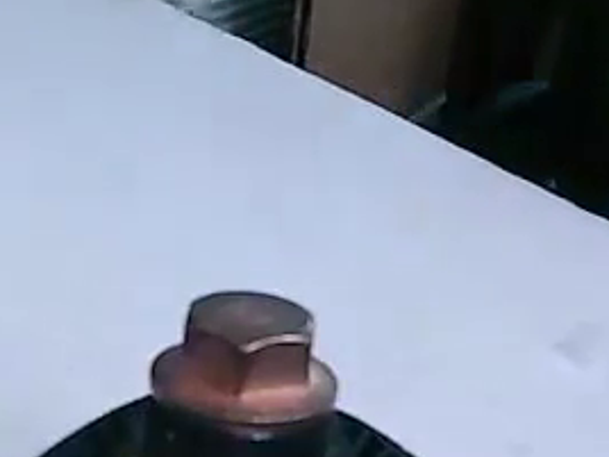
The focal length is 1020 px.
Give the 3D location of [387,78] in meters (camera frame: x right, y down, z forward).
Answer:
(0.098, -0.177, 1.224)

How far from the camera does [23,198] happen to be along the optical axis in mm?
385

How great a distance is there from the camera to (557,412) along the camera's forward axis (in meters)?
0.341

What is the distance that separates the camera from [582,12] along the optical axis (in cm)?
57.1

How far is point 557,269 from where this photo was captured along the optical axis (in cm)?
41.8

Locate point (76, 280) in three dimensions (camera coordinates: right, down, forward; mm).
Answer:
(-78, 18, 349)

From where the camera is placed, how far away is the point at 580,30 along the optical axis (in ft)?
1.886

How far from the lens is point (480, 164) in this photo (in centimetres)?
48.4

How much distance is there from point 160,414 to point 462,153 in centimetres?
38.6

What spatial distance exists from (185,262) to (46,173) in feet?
0.244

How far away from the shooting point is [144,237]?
1.242 feet

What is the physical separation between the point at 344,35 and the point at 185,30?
0.575 m

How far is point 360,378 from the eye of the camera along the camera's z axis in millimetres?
336

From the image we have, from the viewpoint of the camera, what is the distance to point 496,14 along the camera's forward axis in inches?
53.13

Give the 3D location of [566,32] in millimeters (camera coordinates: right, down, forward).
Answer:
(148, -110, 590)
